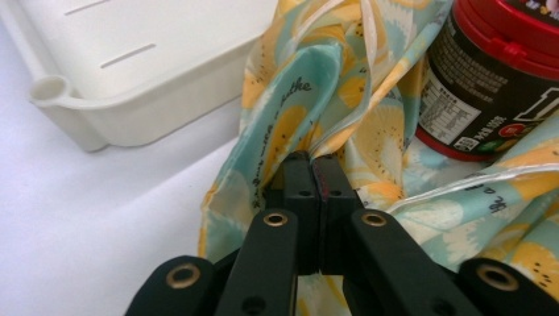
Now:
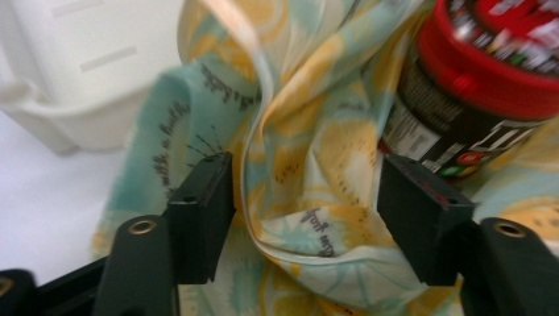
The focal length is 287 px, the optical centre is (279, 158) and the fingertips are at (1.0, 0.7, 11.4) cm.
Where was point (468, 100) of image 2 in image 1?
[518, 67]
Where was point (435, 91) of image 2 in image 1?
[477, 64]
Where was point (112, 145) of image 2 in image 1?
[145, 140]
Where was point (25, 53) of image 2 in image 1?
[41, 53]
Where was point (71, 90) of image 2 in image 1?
[93, 87]
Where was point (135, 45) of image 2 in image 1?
[151, 41]
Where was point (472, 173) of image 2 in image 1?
[510, 146]
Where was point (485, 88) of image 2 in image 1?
[537, 54]
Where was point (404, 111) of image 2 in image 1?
[440, 87]
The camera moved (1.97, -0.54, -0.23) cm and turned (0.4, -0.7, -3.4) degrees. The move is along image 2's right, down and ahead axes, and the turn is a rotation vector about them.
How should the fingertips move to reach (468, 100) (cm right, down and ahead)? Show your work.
Same point in image 1: (518, 67)
Lens distortion: small
Corrected for the turn = (518, 67) rotated by (-0.4, 0.7, 3.4) degrees = (528, 83)
Disparity in x = 528 − 468 = 60 px
Pixels from centre = 528 − 279 = 249 px
Depth = (focal length × move right − pixels from centre × move ahead) ÷ disparity = (287 × 1.97 − 249 × (-0.23)) ÷ 60 = (565.39 − (-57.27)) ÷ 60 = 622.66 ÷ 60 = 10.4 cm
Right of the camera = (x − centre x) × depth ÷ focal length = (468 − 279) × 10.4 ÷ 287 = 6.8 cm
Down from the camera = (y − centre y) × depth ÷ focal length = (100 − 158) × 10.4 ÷ 287 = -2.1 cm
From the fingertips = (right, down, depth) − fingertips = (6.8, -2.1, 10.4) − (1.0, 0.7, 11.4) = (5.8, -2.8, -1.0) cm
Between the fingers? no
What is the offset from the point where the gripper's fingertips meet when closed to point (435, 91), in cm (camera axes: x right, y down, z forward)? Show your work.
Same point in image 1: (477, 64)
Lens distortion: small
Corrected for the turn = (477, 64) rotated by (-0.4, 0.7, 3.4) degrees = (487, 77)
Disparity in x = 487 − 435 = 52 px
Pixels from centre = 487 − 279 = 208 px
Depth = (focal length × move right − pixels from centre × move ahead) ÷ disparity = (287 × 1.97 − 208 × (-0.23)) ÷ 52 = (565.39 − (-47.84)) ÷ 52 = 613.23 ÷ 52 = 11.8 cm
Right of the camera = (x − centre x) × depth ÷ focal length = (435 − 279) × 11.8 ÷ 287 = 6.4 cm
Down from the camera = (y − centre y) × depth ÷ focal length = (91 − 158) × 11.8 ÷ 287 = -2.8 cm
From the fingertips = (right, down, depth) − fingertips = (6.4, -2.8, 11.8) − (1.0, 0.7, 11.4) = (5.4, -3.5, 0.4) cm
Between the fingers? no
